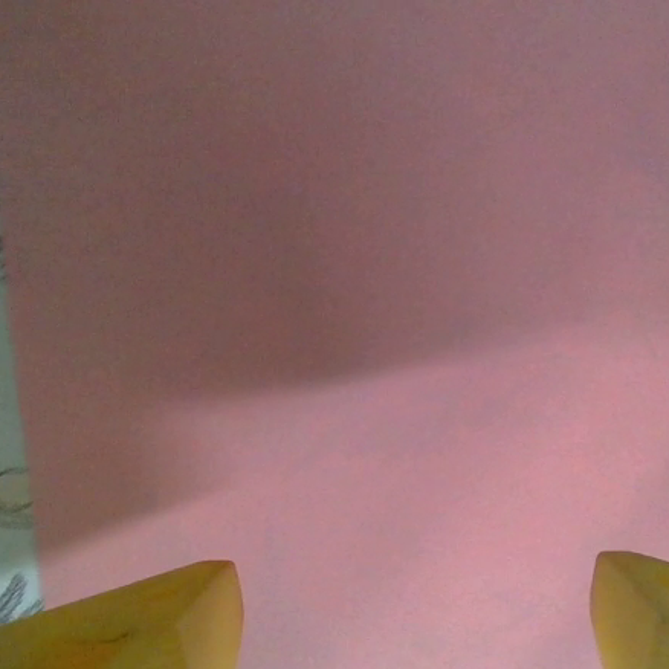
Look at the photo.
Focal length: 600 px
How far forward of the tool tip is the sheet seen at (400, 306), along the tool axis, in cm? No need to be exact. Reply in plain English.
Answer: Counting only the direction the gripper points, the sheet seen at (400, 306) is ahead of the jaw tips by 4 centimetres.
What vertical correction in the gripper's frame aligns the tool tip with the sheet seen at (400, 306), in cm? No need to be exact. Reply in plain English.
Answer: The up/down move of the end effector in its own frame that lines it up with the sheet seen at (400, 306) is 3 centimetres up.
